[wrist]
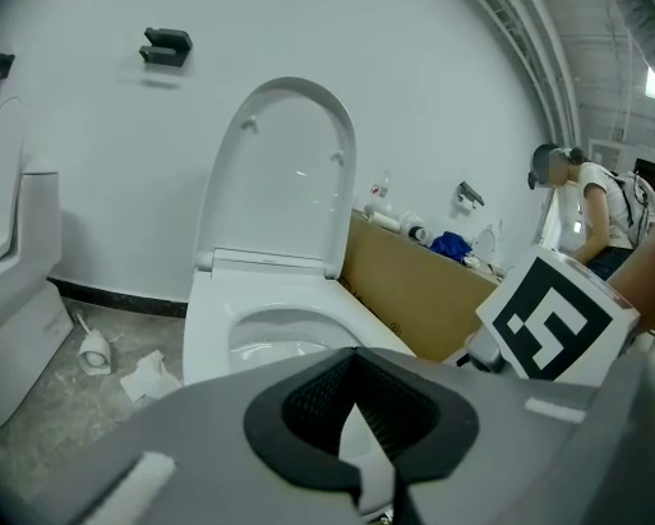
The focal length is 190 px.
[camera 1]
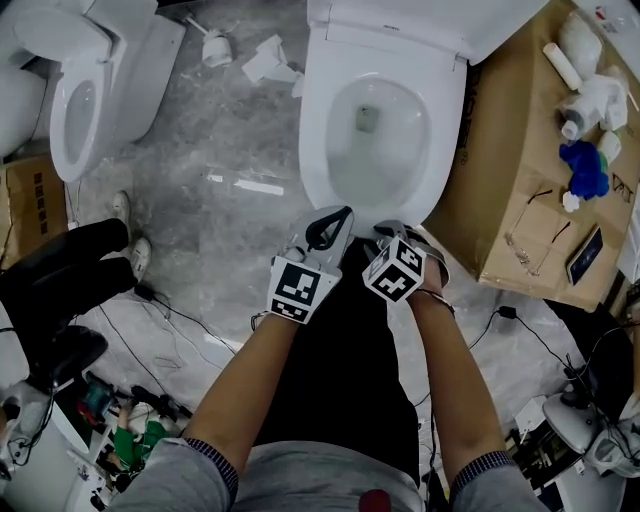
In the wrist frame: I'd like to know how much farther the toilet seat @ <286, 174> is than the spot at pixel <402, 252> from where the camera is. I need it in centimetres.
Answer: about 7.0 centimeters
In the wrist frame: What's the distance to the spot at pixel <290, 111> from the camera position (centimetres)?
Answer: about 43.7 centimeters
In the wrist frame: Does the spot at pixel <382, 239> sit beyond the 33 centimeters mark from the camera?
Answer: yes
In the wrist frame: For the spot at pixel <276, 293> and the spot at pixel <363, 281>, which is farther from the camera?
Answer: the spot at pixel <363, 281>
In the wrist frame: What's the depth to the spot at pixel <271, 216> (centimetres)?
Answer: about 49.9 centimeters
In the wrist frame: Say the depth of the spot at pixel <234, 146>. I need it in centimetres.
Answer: about 41.0 centimeters
